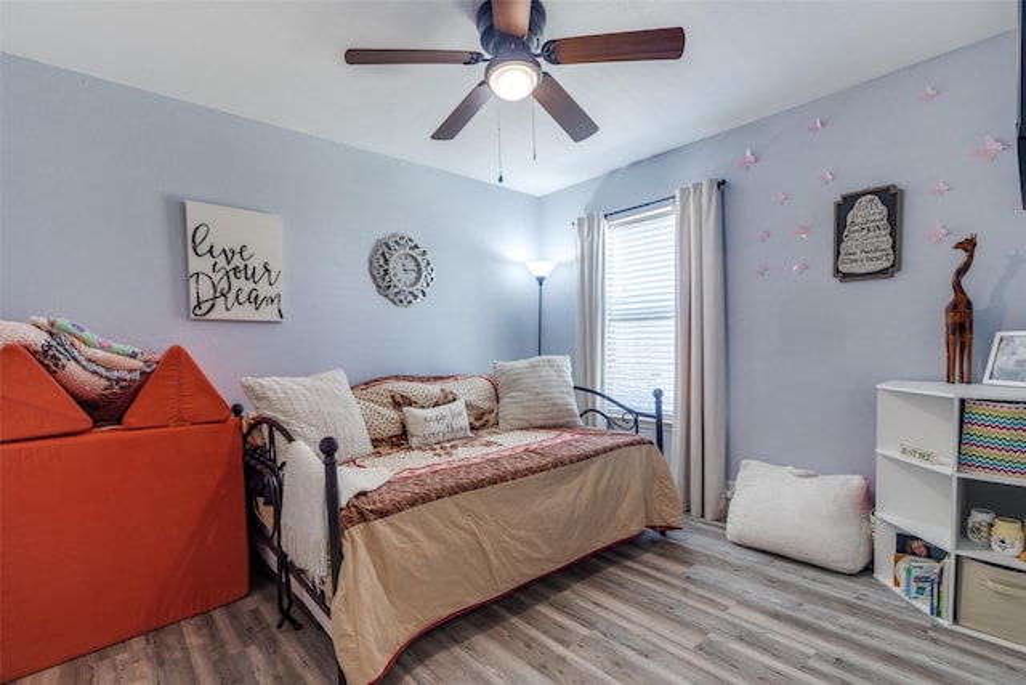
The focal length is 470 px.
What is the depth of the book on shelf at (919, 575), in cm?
202.0
